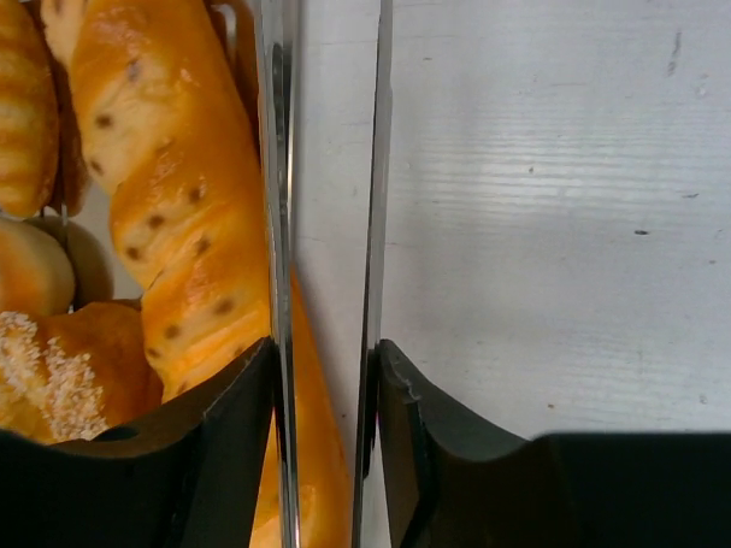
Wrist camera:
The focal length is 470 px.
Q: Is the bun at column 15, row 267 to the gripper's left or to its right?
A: left
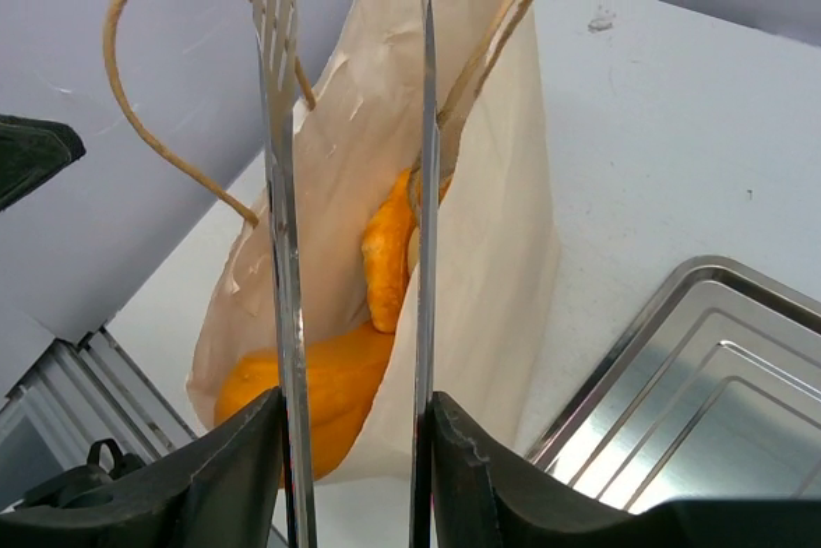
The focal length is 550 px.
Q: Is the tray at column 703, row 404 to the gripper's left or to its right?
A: right
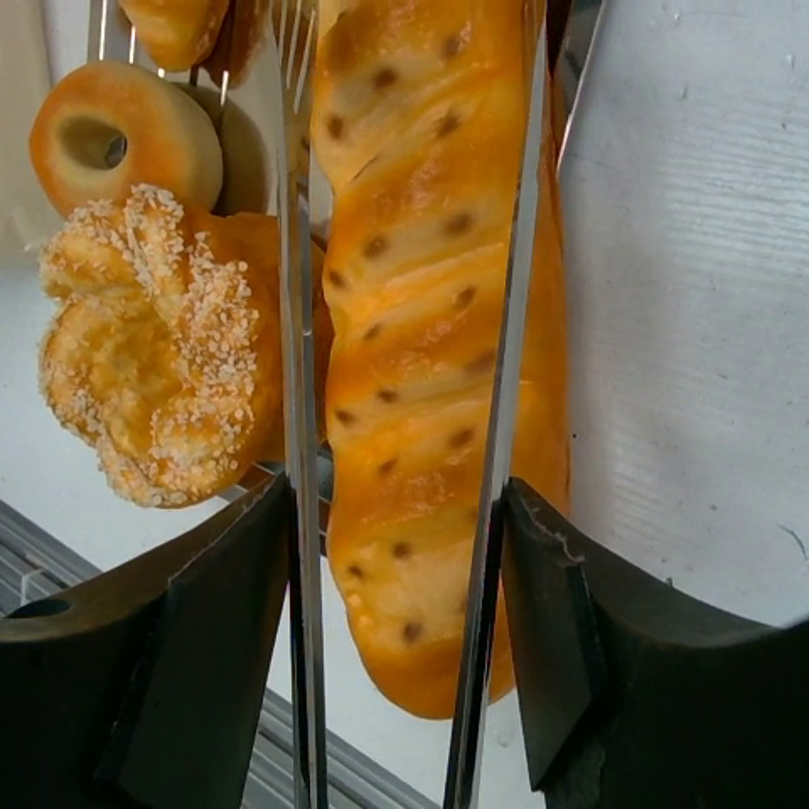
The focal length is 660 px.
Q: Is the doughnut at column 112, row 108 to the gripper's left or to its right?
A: left
